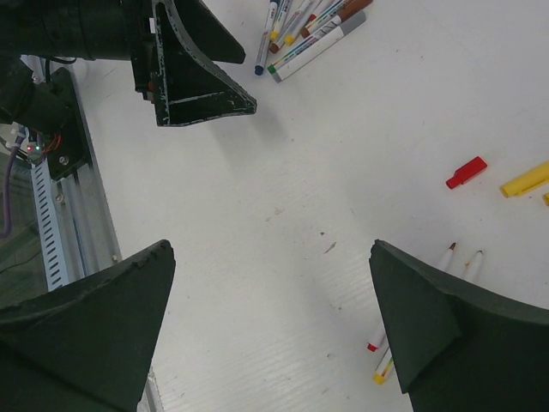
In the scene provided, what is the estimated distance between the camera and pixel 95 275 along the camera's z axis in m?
0.100

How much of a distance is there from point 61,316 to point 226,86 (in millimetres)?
236

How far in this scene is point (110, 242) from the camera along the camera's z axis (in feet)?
1.401

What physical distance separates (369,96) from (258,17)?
19.6 cm

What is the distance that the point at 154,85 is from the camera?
9.63 inches

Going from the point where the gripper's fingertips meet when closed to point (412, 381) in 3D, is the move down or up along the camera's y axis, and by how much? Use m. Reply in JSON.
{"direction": "down", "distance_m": 0.037}

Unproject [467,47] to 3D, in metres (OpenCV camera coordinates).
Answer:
(0.190, -0.159, 0.327)

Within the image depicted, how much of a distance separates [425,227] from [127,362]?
269mm

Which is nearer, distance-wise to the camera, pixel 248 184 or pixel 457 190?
pixel 457 190

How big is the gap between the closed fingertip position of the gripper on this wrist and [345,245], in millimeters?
185

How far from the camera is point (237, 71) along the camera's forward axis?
1.383ft

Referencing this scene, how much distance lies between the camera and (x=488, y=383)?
6.9cm

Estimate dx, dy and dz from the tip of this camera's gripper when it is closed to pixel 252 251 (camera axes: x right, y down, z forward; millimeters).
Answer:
(-23, 27, 203)

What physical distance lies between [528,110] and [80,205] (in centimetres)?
53.3

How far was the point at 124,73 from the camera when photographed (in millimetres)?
498

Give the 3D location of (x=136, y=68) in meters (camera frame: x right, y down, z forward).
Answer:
(-0.110, -0.111, 0.262)

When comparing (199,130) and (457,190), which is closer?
(457,190)

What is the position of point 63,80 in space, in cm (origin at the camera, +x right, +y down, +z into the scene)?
(-34.3, -20.7, 53.5)

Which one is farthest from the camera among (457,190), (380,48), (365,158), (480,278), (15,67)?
(15,67)

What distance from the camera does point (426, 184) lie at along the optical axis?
308 mm

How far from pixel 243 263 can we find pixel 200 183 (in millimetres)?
114

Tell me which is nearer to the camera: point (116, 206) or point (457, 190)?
point (457, 190)

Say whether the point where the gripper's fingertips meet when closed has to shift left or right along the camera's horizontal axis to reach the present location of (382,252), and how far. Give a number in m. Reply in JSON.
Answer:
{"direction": "right", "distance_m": 0.044}

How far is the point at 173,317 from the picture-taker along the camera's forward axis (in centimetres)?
36.5

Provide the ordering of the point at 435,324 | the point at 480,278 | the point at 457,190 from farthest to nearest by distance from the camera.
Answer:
the point at 457,190 > the point at 480,278 > the point at 435,324

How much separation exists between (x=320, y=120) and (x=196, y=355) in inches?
11.07

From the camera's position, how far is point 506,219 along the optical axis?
27.9cm
